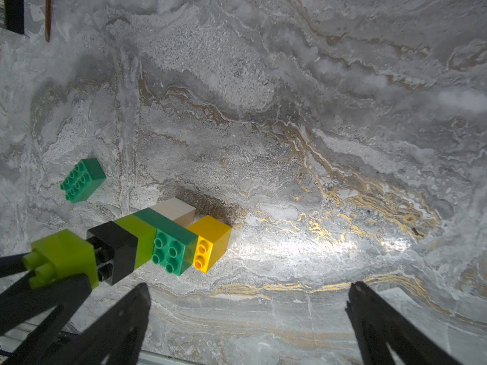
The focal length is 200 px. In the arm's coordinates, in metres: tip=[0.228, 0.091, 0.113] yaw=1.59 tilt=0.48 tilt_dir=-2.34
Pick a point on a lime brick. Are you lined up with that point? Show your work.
Lime brick: at (61, 256)
Going straight down, the gripper lands at: (293, 220)
Error right in the picture ~ -0.129 m
Error up in the picture ~ -0.003 m
Picture right, in the arm's axes = (cos(yaw), sin(yaw)) = (cos(1.59), sin(1.59)) = (-0.019, 1.000)
Picture up, in the arm's axes = (-sin(yaw), cos(yaw)) = (-1.000, -0.019)
Move = error right * picture right + error up * picture up = -0.129 * (-0.019, 1.000) + (-0.003) * (-1.000, -0.019) = (0.005, -0.129) m
New position = tip + move = (0.228, 0.091) + (0.005, -0.129) = (0.233, -0.038) m
Distance to move = sqrt(0.005**2 + (-0.129)**2) = 0.129 m
Lined up (within 0.02 m)? 0.129 >= 0.02, so no
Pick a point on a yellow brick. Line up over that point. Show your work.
Yellow brick: at (214, 232)
Going straight down, the gripper lands at: (293, 220)
Error right in the picture ~ -0.074 m
Error up in the picture ~ -0.014 m
Picture right, in the arm's axes = (cos(yaw), sin(yaw)) = (cos(1.59), sin(1.59)) = (-0.019, 1.000)
Picture up, in the arm's axes = (-sin(yaw), cos(yaw)) = (-1.000, -0.019)
Move = error right * picture right + error up * picture up = -0.074 * (-0.019, 1.000) + (-0.014) * (-1.000, -0.019) = (0.015, -0.074) m
New position = tip + move = (0.228, 0.091) + (0.015, -0.074) = (0.243, 0.017) m
Distance to move = sqrt(0.015**2 + (-0.074)**2) = 0.076 m
Lined up before moving (within 0.02 m)? 0.076 >= 0.02, so no
